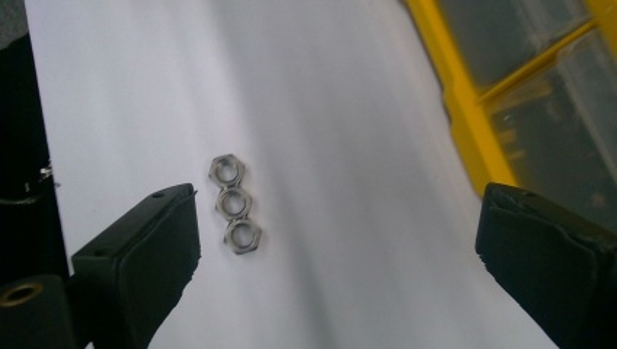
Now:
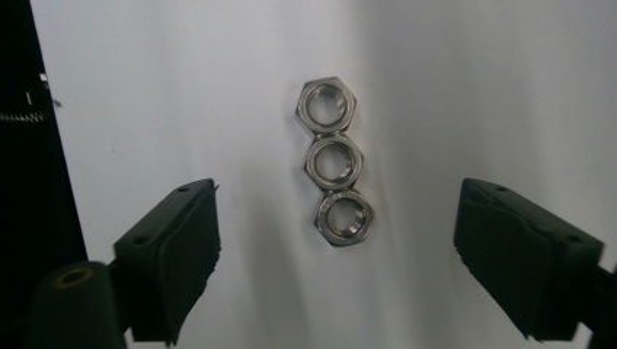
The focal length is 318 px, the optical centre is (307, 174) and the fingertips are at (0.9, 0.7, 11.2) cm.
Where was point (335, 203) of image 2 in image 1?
[236, 227]
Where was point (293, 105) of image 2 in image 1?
[207, 171]
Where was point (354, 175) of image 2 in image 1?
[246, 209]
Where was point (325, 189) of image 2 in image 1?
[230, 219]
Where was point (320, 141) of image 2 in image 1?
[224, 191]
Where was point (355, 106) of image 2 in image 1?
[245, 170]
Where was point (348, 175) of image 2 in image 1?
[243, 209]
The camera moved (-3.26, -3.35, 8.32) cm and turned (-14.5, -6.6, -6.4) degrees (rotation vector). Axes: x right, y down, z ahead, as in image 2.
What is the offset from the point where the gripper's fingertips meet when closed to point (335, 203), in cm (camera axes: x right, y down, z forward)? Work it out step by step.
Match in image 1: (236, 227)
Lens distortion: small
With the camera's turn undone = (236, 227) rotated by (14.5, 6.6, 6.4) degrees = (273, 140)
Shift in y = 140 - 203 = -63 px
Pixels from centre = 140 - 174 = -34 px
Depth = (focal length * move down - pixels from centre * move ahead) / shift = (318 * (-3.35) - (-34) * 8.32) / (-63) = (-1065.3 - (-282.88)) / (-63) = -782.42 / (-63) = 12.4 cm
Right of the camera = (x - centre x) * depth / focal length = (335 - 307) * 12.4 / 318 = 1.1 cm
Down from the camera = (y - centre y) * depth / focal length = (203 - 174) * 12.4 / 318 = 1.1 cm
From the fingertips = (right, down, depth) - fingertips = (1.1, 1.1, 12.4) - (0.9, 0.7, 11.2) = (0.2, 0.4, 1.2) cm
Would closing now pinch that exact spot? maybe
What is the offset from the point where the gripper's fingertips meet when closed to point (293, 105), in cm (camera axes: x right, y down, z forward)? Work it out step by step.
Match in image 1: (207, 171)
Lens distortion: small
With the camera's turn undone = (207, 171) rotated by (14.5, 6.6, 6.4) degrees = (249, 81)
Shift in x = 249 - 293 = -44 px
Pixels from centre = 249 - 307 = -58 px
Depth = (focal length * move right - pixels from centre * move ahead) / shift = (318 * (-3.26) - (-58) * 8.32) / (-44) = (-1036.68 - (-482.56)) / (-44) = -554.12 / (-44) = 12.6 cm
Right of the camera = (x - centre x) * depth / focal length = (293 - 307) * 12.6 / 318 = -0.6 cm
Down from the camera = (y - centre y) * depth / focal length = (105 - 174) * 12.6 / 318 = -2.7 cm
From the fingertips = (right, down, depth) - fingertips = (-0.6, -2.7, 12.6) - (0.9, 0.7, 11.2) = (-1.5, -3.4, 1.4) cm
Would closing now pinch that exact spot? no
